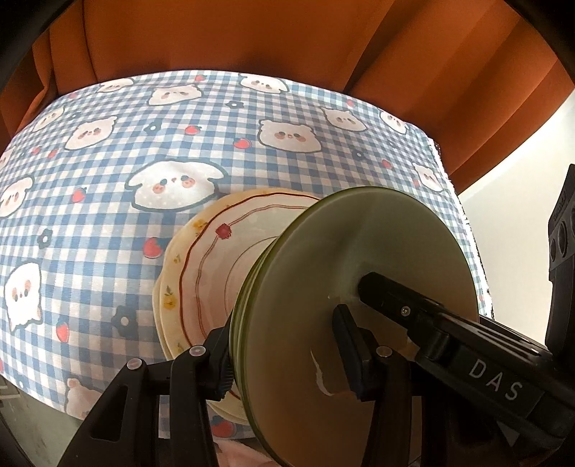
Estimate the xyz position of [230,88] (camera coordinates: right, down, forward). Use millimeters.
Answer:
(-110, -309, 324)

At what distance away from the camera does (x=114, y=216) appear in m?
0.179

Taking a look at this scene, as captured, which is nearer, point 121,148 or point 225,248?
point 225,248

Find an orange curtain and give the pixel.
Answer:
(251,32)

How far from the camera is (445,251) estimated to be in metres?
0.097

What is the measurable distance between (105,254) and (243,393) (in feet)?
0.660

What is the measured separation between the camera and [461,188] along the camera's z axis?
61.2cm

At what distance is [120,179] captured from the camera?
19.6 centimetres

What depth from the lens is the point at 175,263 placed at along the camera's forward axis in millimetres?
147

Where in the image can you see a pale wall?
(510, 179)

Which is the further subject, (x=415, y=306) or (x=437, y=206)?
(x=437, y=206)

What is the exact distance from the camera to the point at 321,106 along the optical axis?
0.379 metres

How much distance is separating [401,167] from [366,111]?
173 mm

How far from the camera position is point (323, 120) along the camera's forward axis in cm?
35.6

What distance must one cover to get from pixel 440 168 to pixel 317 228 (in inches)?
22.64

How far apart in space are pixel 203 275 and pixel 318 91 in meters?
0.449

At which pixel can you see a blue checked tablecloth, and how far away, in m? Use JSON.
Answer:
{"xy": [107, 200], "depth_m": 0.181}

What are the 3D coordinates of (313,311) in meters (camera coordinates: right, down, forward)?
(0.012, 0.029, 0.103)

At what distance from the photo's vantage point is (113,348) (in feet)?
0.445
